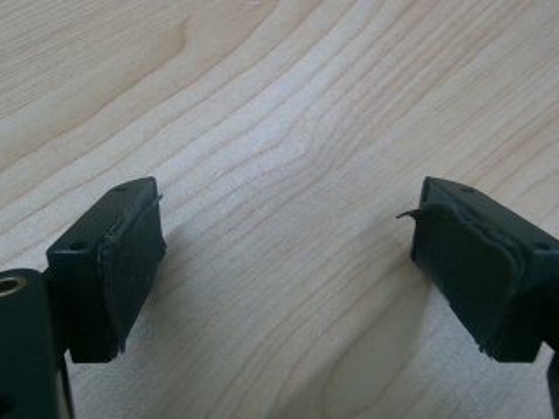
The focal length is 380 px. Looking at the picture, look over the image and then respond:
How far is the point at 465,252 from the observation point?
0.078 m

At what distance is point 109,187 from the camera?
0.366ft

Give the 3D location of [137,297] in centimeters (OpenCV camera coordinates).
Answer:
(-3.0, 1.8, 7.8)

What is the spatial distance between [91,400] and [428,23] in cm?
16.7

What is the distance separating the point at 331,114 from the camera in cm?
12.8

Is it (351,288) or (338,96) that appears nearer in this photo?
(351,288)

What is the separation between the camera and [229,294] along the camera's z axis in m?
0.100

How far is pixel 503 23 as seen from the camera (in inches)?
5.92

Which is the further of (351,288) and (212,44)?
(212,44)

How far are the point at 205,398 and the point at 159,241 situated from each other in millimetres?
41

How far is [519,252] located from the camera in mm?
67

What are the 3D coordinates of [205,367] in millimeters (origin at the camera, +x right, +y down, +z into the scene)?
(-18, 39, 92)

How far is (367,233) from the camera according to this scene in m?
0.111

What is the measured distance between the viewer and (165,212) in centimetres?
11.0

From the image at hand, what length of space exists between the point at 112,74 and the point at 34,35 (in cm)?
3.7

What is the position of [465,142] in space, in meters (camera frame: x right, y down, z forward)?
(0.061, -0.022, 0.127)

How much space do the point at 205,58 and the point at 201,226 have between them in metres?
0.065

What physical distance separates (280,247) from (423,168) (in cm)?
5.3

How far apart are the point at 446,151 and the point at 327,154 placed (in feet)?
0.127

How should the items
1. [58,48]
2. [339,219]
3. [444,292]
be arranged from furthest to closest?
[58,48] > [339,219] > [444,292]

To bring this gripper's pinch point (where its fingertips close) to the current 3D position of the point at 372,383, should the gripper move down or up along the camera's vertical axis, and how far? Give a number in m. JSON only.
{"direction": "down", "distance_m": 0.036}

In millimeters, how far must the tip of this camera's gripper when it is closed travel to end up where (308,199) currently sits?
10

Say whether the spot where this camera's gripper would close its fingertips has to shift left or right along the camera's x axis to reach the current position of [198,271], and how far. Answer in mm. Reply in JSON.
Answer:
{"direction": "left", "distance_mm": 27}

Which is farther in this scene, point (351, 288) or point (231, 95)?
point (231, 95)

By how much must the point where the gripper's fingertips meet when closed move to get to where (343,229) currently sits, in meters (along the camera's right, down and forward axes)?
(0.014, -0.001, -0.002)

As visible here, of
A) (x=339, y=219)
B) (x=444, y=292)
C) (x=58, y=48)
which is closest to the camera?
(x=444, y=292)

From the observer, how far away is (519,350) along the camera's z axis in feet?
0.234
